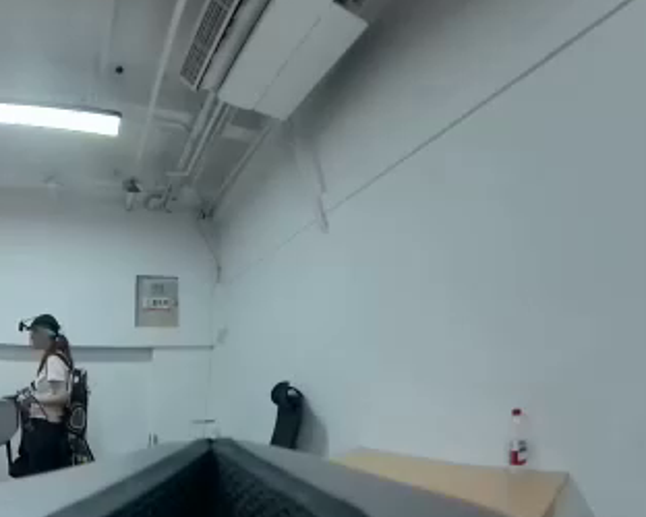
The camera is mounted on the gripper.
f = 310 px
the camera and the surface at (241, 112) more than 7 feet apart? yep
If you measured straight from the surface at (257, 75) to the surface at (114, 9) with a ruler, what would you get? 3.6 feet
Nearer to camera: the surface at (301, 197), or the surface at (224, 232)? the surface at (301, 197)
